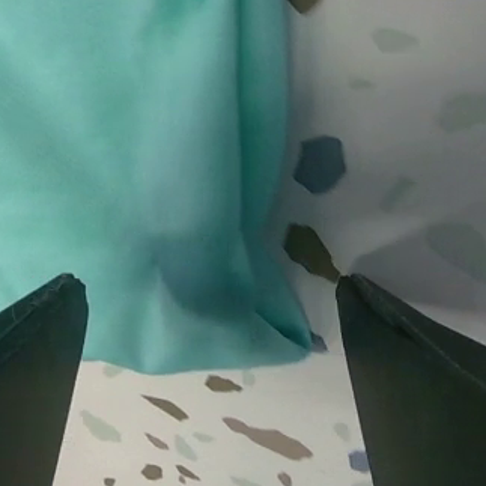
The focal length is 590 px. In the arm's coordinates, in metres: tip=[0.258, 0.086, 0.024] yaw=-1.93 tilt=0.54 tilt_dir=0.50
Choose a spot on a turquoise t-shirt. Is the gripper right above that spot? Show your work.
Turquoise t-shirt: at (3, 59)
Where the gripper would land: (212, 282)
Error right in the image ≈ -0.057 m
Error up in the image ≈ 0.051 m
Image right, in the arm's axes = (cos(yaw), sin(yaw)) = (cos(-1.93), sin(-1.93)) = (-0.352, -0.936)
Image up, in the arm's axes = (-sin(yaw), cos(yaw)) = (0.936, -0.352)
Move = error right * image right + error up * image up = -0.057 * (-0.352, -0.936) + 0.051 * (0.936, -0.352) = (0.068, 0.035) m
New position = tip + move = (0.258, 0.086) + (0.068, 0.035) = (0.326, 0.121) m
Length of the move = sqrt(0.068^2 + 0.035^2) = 0.076 m
Lined up (within 0.02 m)? 0.076 >= 0.02, so no
